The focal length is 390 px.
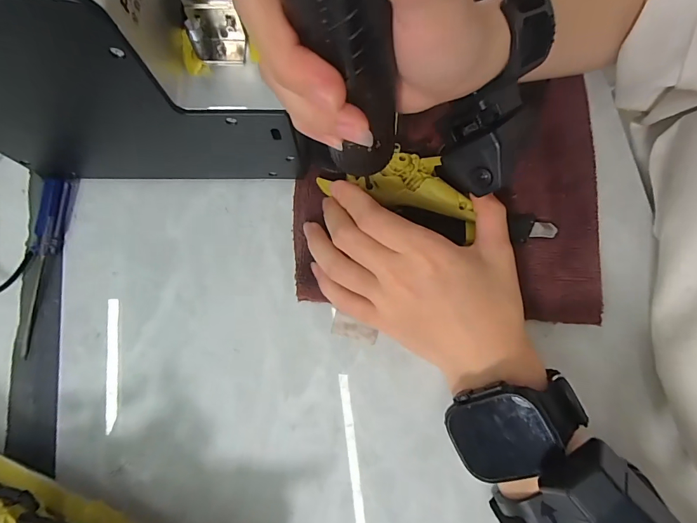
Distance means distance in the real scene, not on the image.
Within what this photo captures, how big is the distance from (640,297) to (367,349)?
0.580 feet

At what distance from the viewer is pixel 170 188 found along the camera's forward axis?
0.876ft

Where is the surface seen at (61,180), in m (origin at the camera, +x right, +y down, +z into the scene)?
(-0.196, -0.055, 0.263)

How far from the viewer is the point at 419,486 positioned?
23.0 cm

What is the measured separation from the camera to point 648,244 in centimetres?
25.1

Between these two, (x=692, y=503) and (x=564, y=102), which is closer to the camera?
(x=692, y=503)

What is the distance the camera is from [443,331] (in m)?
0.211

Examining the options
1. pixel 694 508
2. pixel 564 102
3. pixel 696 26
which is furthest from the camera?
pixel 564 102

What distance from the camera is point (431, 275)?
208 mm

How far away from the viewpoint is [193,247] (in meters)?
0.263

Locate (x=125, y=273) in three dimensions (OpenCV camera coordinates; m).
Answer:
(-0.149, 0.008, 0.257)

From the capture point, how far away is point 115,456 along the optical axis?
229 mm

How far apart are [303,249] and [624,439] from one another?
226 mm

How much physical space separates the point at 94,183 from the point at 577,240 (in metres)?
0.326

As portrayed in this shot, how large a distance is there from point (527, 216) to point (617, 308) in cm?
8.1

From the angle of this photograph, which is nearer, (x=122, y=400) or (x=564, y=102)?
(x=122, y=400)

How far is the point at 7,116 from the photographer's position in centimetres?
22.4

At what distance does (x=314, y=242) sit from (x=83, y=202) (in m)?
0.170

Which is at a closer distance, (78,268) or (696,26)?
(696,26)

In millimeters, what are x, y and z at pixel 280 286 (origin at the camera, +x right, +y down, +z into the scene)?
(-46, 17, 260)

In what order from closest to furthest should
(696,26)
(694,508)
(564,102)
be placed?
(696,26)
(694,508)
(564,102)

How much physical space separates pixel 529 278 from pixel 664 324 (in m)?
0.077

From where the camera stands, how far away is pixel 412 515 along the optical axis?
0.741 feet
